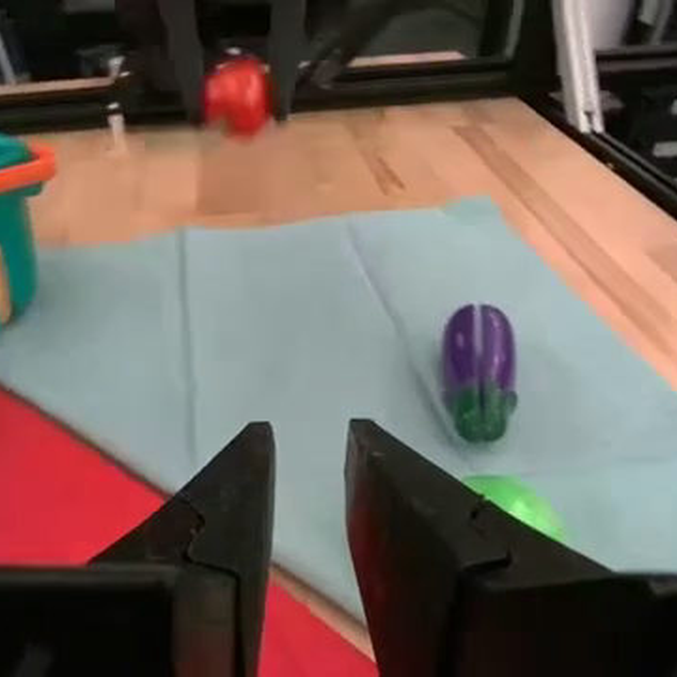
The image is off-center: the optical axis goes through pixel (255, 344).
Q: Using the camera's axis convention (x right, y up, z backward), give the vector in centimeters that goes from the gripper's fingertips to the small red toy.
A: -1.6, 10.3, -8.7
